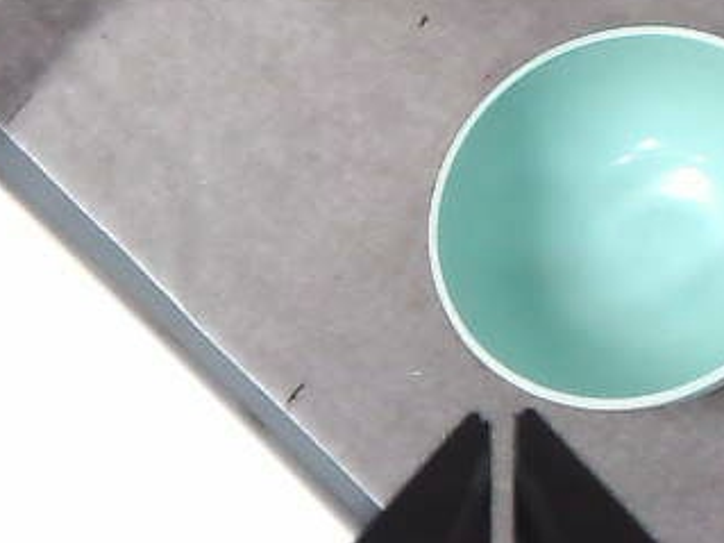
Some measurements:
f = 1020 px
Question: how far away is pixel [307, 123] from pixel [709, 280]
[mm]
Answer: 181 mm

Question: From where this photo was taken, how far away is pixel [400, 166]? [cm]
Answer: 39.8 cm

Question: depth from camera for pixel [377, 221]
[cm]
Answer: 39.4 cm

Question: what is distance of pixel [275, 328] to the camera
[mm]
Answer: 399 mm

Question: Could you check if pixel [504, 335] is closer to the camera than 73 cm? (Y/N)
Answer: Y

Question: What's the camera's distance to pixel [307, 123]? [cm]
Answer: 42.5 cm

